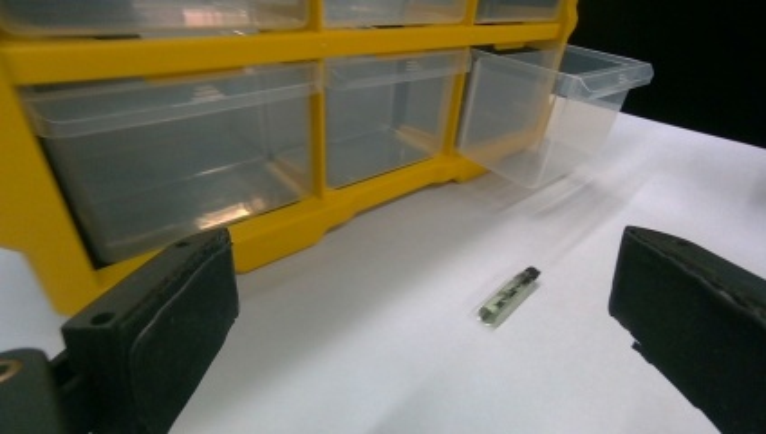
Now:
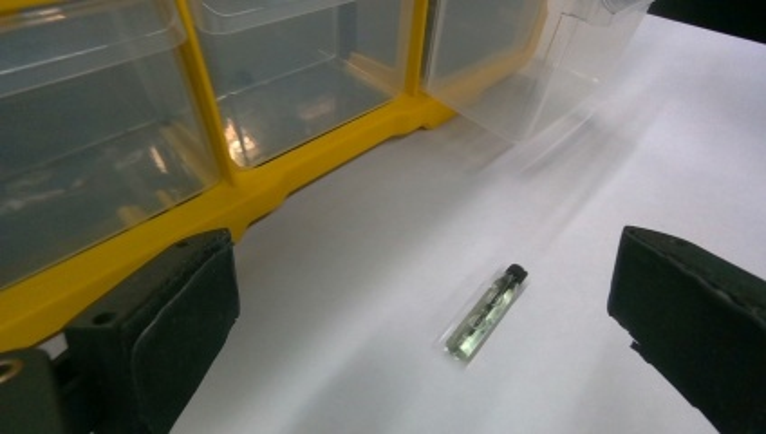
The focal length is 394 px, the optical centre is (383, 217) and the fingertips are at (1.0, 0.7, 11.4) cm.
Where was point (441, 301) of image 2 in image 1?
[474, 289]
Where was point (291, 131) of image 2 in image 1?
[359, 170]
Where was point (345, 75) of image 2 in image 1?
[396, 140]
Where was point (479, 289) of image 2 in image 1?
[504, 282]
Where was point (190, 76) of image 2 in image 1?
[310, 118]
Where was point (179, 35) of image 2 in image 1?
[314, 88]
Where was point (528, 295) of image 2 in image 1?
[542, 290]
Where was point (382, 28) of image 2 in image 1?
[427, 106]
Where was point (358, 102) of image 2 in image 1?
[407, 156]
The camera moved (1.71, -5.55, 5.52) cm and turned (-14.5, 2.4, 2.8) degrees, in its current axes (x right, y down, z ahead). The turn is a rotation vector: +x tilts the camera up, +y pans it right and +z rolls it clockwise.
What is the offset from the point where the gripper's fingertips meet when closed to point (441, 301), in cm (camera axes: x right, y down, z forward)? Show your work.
Same point in image 1: (474, 289)
Lens distortion: small
With the camera's turn undone = (474, 289) rotated by (14.5, -2.4, -2.8) degrees = (457, 184)
Parallax in y = 184 - 301 = -117 px
Pixels from centre = 184 - 217 = -33 px
Depth = (focal length × move down - pixels from centre × move ahead) / parallax = (394 × (-5.55) - (-33) × 5.52) / (-117) = (-2186.7 - (-182.16)) / (-117) = -2004.54 / (-117) = 17.1 cm
Right of the camera = (x - centre x) × depth / focal length = (441 - 383) × 17.1 / 394 = 2.5 cm
Down from the camera = (y - centre y) × depth / focal length = (301 - 217) × 17.1 / 394 = 3.6 cm
Offset = (right, down, depth) - fingertips = (2.5, 3.6, 17.1) - (1.0, 0.7, 11.4) = (1.5, 2.9, 5.7) cm
Between the fingers? no
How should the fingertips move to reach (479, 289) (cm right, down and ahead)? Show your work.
Same point in image 1: (504, 282)
Lens distortion: small
With the camera's turn undone = (504, 282) rotated by (14.5, -2.4, -2.8) degrees = (486, 176)
Parallax in y = 176 - 289 = -113 px
Pixels from centre = 176 - 217 = -41 px
Depth = (focal length × move down - pixels from centre × move ahead) / parallax = (394 × (-5.55) - (-41) × 5.52) / (-113) = (-2186.7 - (-226.32)) / (-113) = -1960.38 / (-113) = 17.3 cm
Right of the camera = (x - centre x) × depth / focal length = (479 - 383) × 17.3 / 394 = 4.2 cm
Down from the camera = (y - centre y) × depth / focal length = (289 - 217) × 17.3 / 394 = 3.2 cm
Offset = (right, down, depth) - fingertips = (4.2, 3.2, 17.3) - (1.0, 0.7, 11.4) = (3.2, 2.5, 5.9) cm
Between the fingers? no
